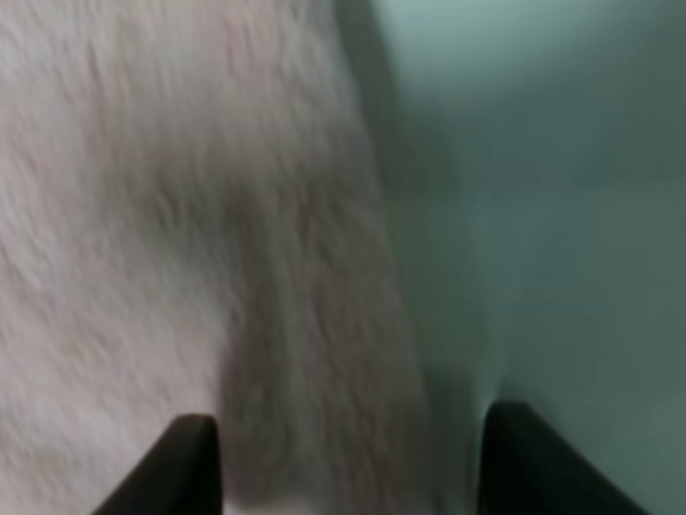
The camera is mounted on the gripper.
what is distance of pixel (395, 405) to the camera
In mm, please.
Around 123 mm.

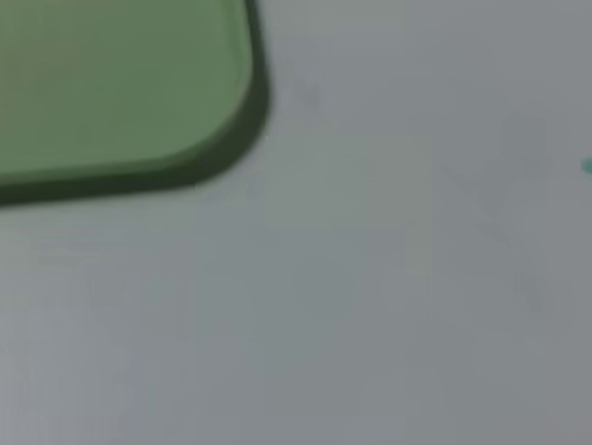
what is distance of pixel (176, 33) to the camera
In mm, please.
Around 400 mm.

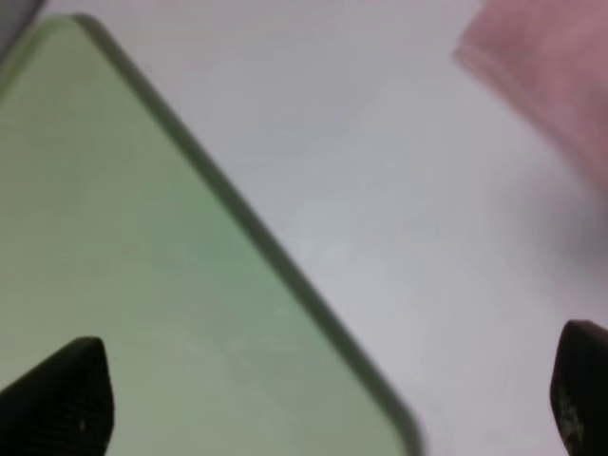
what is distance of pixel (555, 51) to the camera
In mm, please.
Around 255 mm.

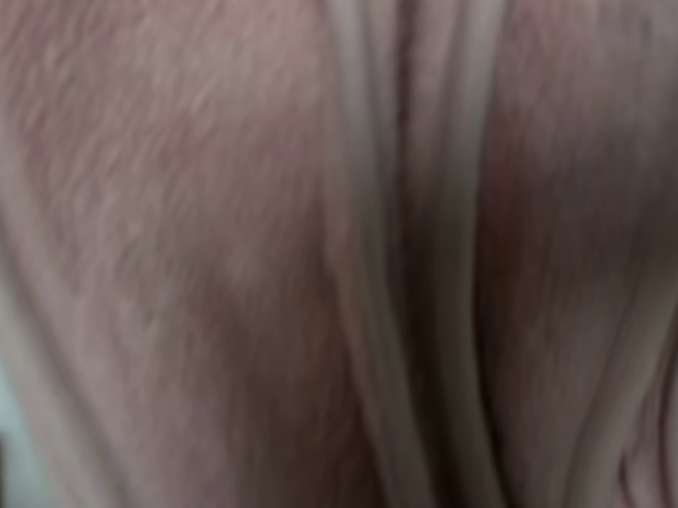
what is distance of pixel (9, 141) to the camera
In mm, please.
Around 122 mm.

